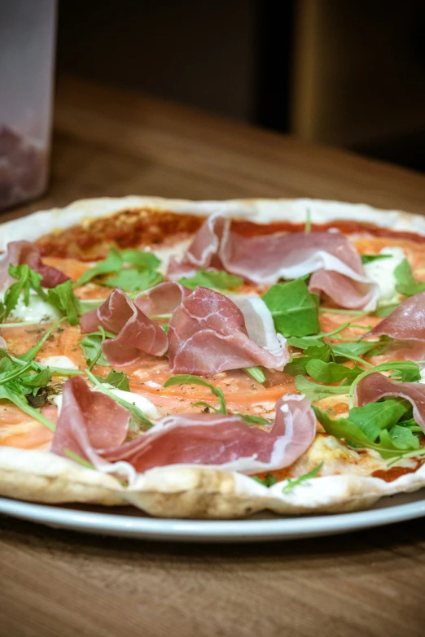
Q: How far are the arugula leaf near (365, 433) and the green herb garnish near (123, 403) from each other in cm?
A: 14.0cm.
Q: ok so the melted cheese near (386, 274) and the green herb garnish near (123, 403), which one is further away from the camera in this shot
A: The melted cheese.
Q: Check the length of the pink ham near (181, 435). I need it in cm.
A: 14.0cm.
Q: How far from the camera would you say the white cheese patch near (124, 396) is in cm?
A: 77.7cm.
